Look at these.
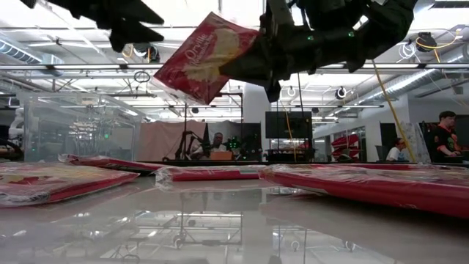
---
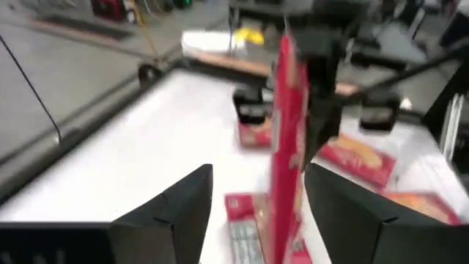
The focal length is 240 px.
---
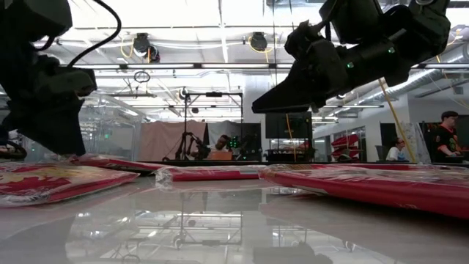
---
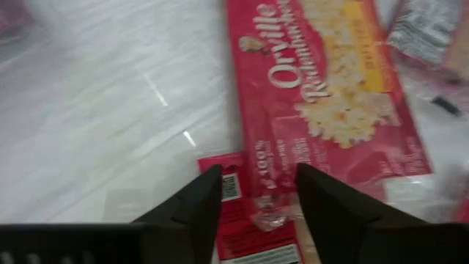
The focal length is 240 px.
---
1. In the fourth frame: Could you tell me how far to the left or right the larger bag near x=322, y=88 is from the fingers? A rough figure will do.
Best guess: 4 cm right.
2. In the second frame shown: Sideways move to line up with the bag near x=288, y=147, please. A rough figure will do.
Probably 3 cm right.
